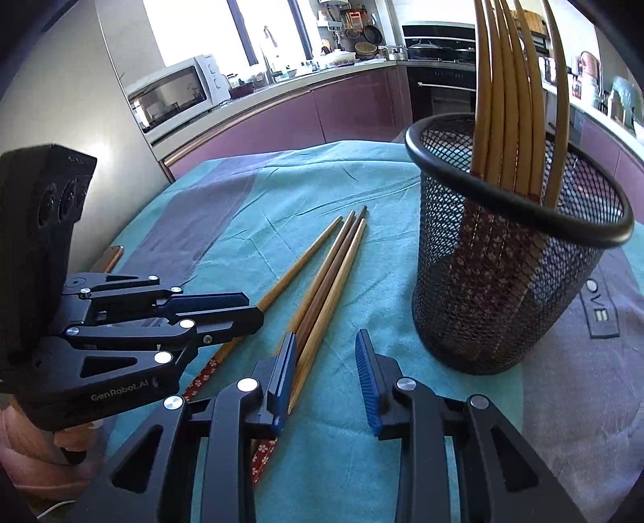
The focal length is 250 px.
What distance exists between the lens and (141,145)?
35.0 centimetres

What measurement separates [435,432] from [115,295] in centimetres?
15.6

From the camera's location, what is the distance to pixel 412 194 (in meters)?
0.19

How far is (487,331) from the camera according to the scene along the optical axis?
0.08 metres

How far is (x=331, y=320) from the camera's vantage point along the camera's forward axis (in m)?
0.14

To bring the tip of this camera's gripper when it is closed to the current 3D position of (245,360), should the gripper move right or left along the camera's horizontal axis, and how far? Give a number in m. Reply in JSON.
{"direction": "left", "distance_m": 0.046}

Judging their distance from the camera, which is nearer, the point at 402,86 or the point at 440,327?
the point at 440,327

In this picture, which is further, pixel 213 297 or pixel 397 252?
pixel 397 252

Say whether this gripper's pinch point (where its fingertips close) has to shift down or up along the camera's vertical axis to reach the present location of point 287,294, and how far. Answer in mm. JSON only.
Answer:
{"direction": "up", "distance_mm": 27}

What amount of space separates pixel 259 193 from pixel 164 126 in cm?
68.5

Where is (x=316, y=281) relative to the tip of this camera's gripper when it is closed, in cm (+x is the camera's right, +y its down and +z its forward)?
(-0.6, -3.5, 2.3)

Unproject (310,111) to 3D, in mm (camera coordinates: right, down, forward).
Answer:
(-55, -701, 866)

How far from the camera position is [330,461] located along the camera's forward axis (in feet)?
0.29

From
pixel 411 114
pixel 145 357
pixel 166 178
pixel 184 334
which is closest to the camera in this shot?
pixel 145 357

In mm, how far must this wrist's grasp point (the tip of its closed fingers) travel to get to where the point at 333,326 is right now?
13

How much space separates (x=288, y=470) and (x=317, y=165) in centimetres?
26.7

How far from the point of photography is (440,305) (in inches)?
3.62

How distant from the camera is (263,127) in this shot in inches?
27.53

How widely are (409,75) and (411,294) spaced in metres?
2.23

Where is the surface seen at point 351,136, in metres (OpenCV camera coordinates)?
(0.152, -0.788, 1.201)

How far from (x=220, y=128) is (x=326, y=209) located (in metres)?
0.60

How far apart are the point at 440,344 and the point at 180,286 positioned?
19.9cm

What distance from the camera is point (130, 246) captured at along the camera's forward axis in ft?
0.91

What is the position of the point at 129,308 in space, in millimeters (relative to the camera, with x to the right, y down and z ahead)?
(-110, 17, 107)

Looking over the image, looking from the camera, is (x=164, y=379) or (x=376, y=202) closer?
(x=164, y=379)

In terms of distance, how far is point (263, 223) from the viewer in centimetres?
21.5

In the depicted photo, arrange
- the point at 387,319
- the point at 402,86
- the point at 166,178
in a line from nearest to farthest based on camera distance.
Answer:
the point at 387,319, the point at 166,178, the point at 402,86
